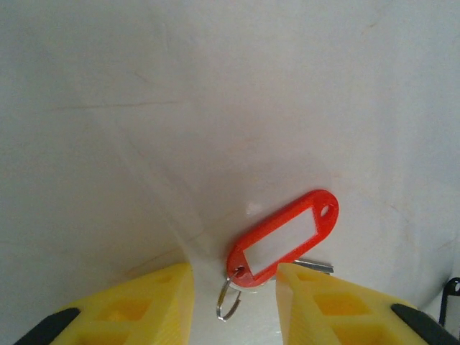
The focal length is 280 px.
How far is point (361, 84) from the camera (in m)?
0.09
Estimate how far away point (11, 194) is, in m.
0.06
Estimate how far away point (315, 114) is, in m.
0.09
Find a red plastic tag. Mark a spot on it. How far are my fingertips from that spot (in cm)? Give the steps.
Where the fingertips would meet: at (235, 277), depth ≈ 9.4 cm
Red plastic tag: at (320, 204), depth ≈ 10.3 cm
Ahead = object depth - fingertip depth = 10.3 - 9.4 = 0.9 cm
Right of the fingertips ≈ 3.1 cm
Down from the fingertips ≈ -2.3 cm
Total distance = √(ahead² + right² + down²) = √(0.9² + 3.1² + (-2.3)²) = 4.0 cm
